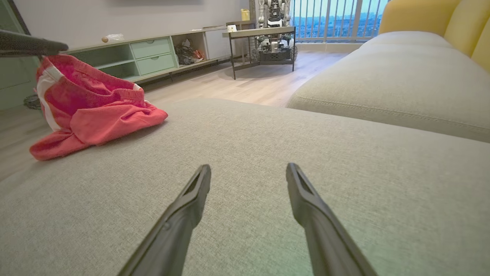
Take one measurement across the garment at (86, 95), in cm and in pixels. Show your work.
Real span ≈ 14.7 cm
Opposite edges: (75, 57), (102, 144)
Span in pixels = √((102 - 75)² + (144 - 57)²) = 91 px
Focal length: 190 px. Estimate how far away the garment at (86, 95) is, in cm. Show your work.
Depth = focal length × real span / span in pixels = 190 × 14.7 / 91 = 30.7 cm
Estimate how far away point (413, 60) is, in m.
0.665
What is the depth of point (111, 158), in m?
0.269
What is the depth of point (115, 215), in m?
0.184
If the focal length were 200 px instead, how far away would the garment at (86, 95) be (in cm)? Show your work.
Depth = focal length × real span / span in pixels = 200 × 14.7 / 91 = 32.3 cm
